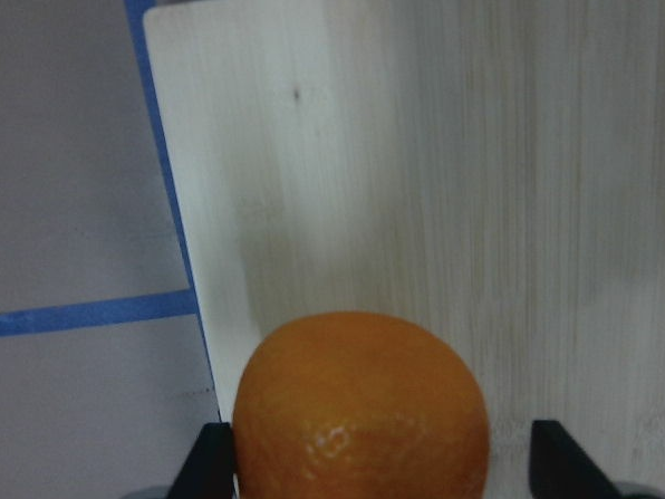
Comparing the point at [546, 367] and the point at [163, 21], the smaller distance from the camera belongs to the point at [163, 21].
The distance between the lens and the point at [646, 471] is 189 millimetres.
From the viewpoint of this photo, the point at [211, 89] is 157 millimetres away.
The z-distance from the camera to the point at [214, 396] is 203 millimetres.
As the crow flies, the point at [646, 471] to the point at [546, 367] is 60 millimetres.
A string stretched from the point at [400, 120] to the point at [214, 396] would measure 127 millimetres.
